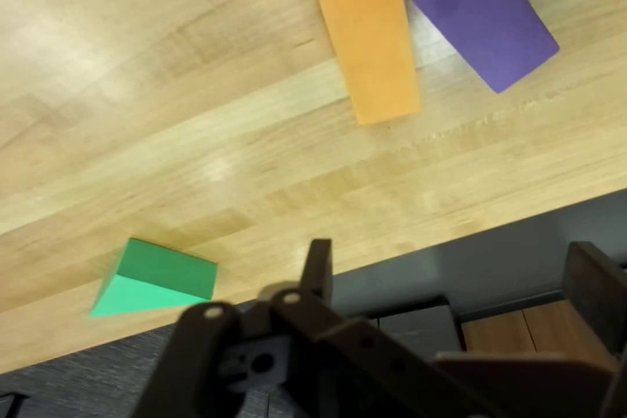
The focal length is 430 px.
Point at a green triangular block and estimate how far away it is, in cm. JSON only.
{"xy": [161, 277], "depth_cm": 33.7}
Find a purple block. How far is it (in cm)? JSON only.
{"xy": [494, 29], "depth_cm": 20.3}
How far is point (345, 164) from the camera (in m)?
0.30
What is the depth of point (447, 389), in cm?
7.4
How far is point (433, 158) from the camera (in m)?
0.30
